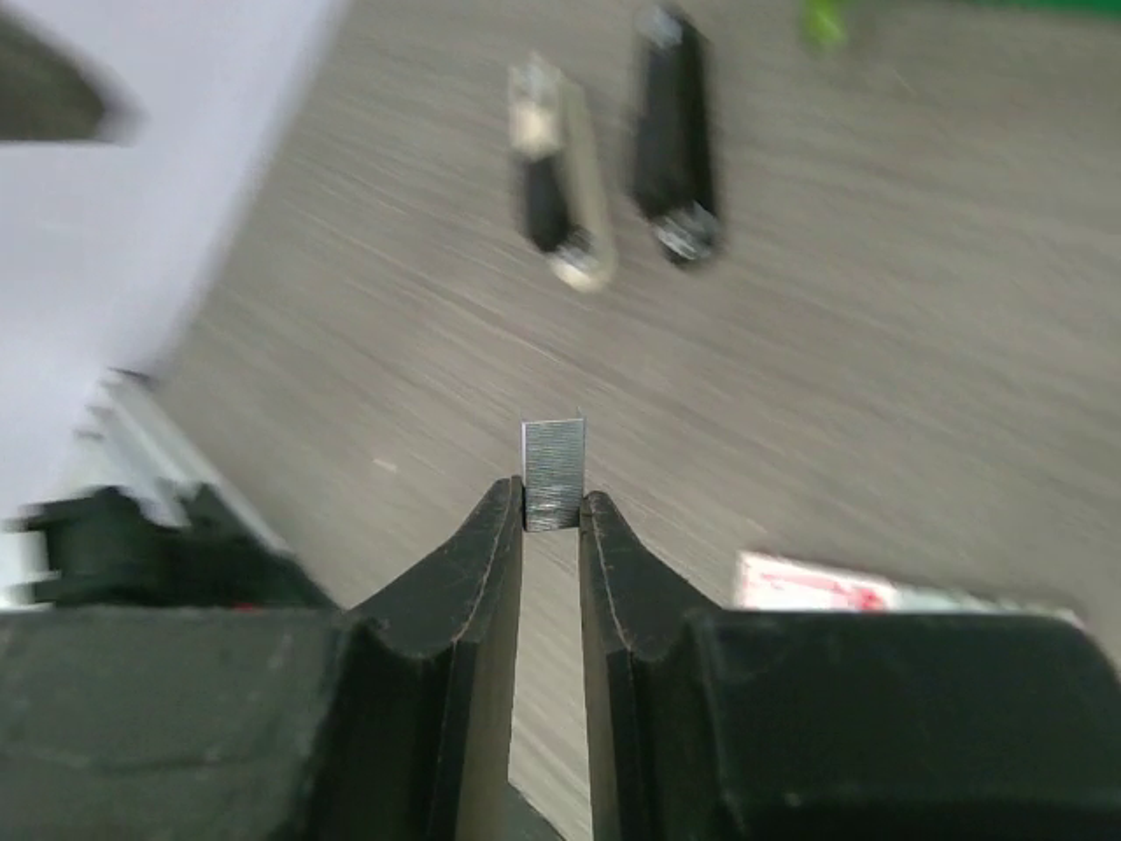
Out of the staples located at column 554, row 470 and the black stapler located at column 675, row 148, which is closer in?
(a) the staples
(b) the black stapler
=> a
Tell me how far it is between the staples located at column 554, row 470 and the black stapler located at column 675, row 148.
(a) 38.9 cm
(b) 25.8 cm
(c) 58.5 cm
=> b
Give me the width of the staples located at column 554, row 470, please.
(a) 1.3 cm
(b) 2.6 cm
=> a
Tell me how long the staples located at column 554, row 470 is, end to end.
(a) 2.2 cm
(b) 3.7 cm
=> a
